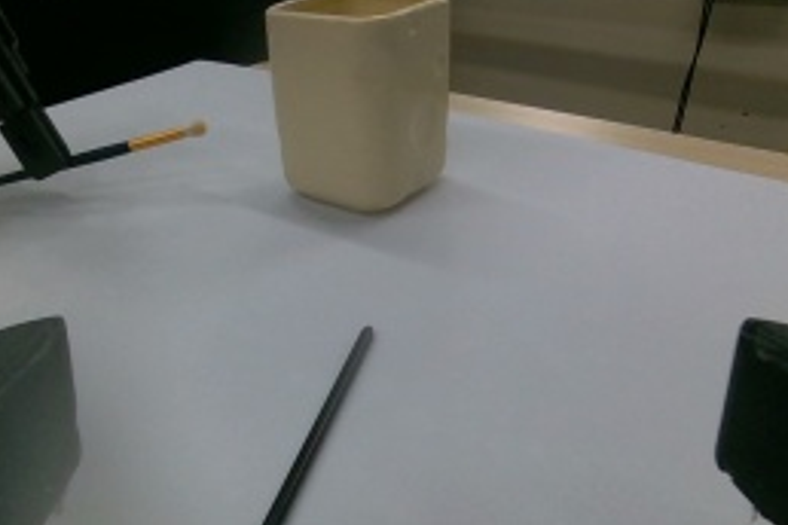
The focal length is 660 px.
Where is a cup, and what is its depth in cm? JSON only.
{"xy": [355, 35], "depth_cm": 32.5}
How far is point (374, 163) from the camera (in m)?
0.361
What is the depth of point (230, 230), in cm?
38.4
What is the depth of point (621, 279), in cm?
31.4
